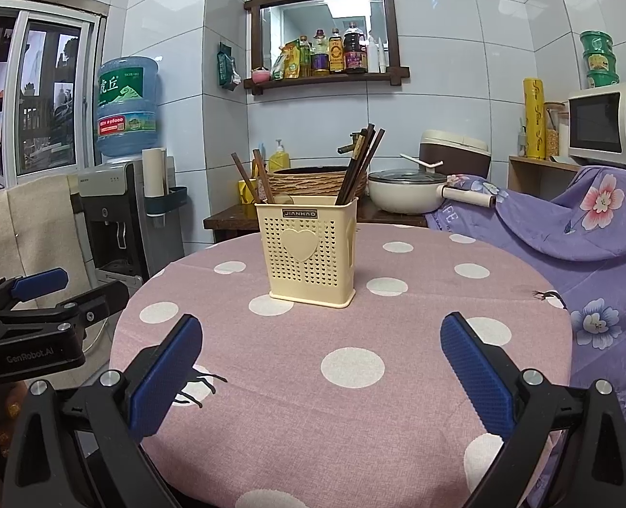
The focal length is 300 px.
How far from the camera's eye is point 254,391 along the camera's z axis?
0.941 feet

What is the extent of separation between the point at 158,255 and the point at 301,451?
3.394 feet

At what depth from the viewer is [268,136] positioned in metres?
1.373

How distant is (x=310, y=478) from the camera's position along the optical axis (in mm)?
187

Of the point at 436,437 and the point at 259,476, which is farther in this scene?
the point at 436,437

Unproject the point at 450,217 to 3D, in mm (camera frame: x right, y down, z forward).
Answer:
(443, -113, 878)

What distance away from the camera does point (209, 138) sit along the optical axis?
106.2cm

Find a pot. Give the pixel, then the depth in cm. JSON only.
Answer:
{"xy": [405, 195], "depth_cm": 89.8}

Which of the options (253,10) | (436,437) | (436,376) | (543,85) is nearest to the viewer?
(436,437)

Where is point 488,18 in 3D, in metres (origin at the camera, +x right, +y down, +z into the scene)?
(0.865, -1.136, 0.904)

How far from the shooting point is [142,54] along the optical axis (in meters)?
0.943

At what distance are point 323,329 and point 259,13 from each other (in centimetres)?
152.9

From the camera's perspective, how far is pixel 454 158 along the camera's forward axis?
1001mm

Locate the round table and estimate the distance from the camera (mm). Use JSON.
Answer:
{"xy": [369, 351], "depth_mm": 340}

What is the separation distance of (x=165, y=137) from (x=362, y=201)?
865 mm

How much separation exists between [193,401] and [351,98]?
133.5cm

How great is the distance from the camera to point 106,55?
88.1 centimetres

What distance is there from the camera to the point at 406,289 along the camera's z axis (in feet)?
1.572

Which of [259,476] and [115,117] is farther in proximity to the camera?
[115,117]

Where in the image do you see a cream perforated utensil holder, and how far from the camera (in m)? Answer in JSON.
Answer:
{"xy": [307, 253], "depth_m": 0.430}
